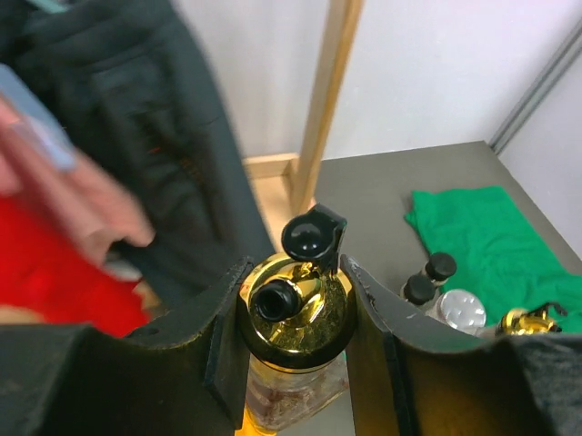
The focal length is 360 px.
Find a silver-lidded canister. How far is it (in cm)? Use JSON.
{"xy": [457, 308], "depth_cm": 43.7}
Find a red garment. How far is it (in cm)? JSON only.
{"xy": [47, 279], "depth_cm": 22.6}
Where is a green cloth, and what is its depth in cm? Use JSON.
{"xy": [507, 267], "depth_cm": 64.0}
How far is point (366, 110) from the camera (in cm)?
70.1
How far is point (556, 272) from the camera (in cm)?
65.0
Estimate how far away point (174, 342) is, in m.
0.062
